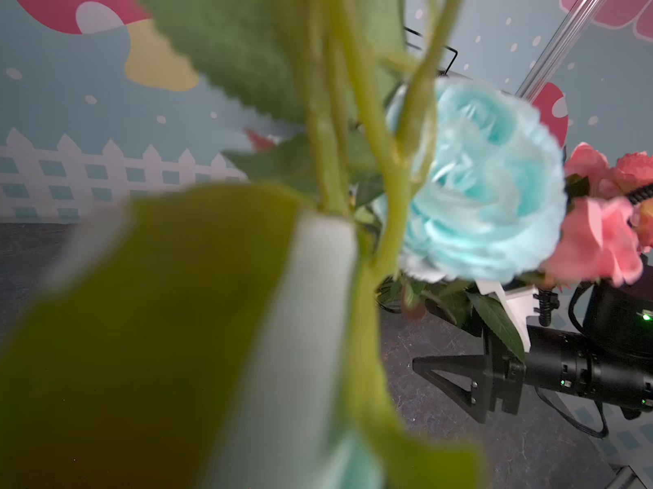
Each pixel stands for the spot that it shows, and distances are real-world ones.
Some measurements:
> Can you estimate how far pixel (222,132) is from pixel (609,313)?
638 mm
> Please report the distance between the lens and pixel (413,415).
503 mm
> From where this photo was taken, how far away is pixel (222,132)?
575 mm
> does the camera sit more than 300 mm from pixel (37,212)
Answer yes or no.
yes
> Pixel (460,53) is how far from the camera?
610 mm
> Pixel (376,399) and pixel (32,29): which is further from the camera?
pixel (32,29)
